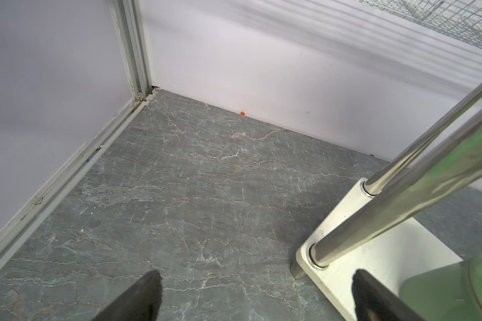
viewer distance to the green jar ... 167 millimetres
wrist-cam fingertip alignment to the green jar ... 186 millimetres right, 78 millimetres down
